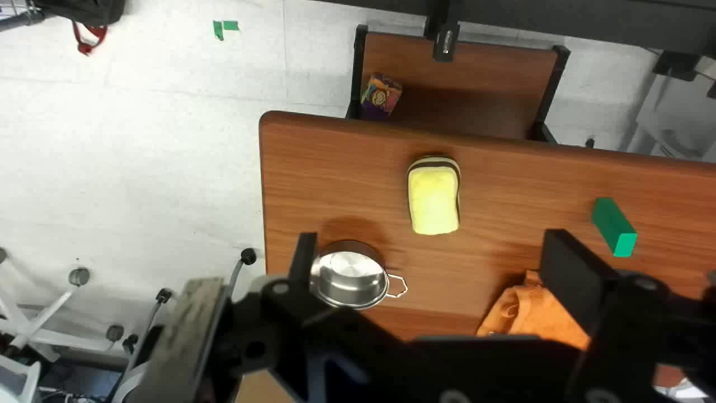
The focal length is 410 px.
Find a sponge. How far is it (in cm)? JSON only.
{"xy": [433, 171], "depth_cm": 40.2}
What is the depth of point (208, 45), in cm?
113.6
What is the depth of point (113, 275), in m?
1.78
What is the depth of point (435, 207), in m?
0.41
